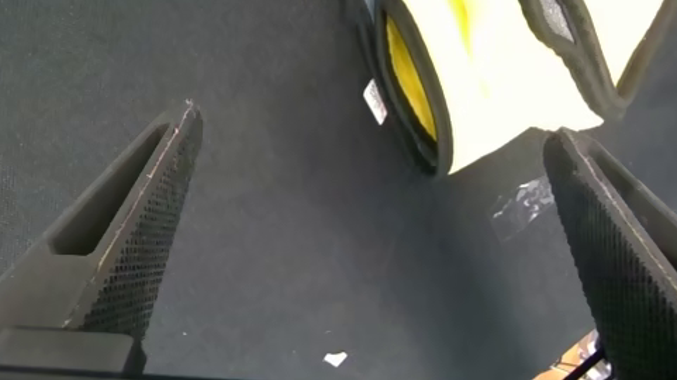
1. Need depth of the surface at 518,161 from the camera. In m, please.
0.322 meters
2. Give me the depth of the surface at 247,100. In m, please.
0.262 meters
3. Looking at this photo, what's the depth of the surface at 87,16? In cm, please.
22.9 centimeters
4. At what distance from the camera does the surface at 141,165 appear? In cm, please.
9.6 centimeters
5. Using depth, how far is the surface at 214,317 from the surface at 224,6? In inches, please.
7.5 inches
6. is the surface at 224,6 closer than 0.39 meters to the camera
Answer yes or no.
yes
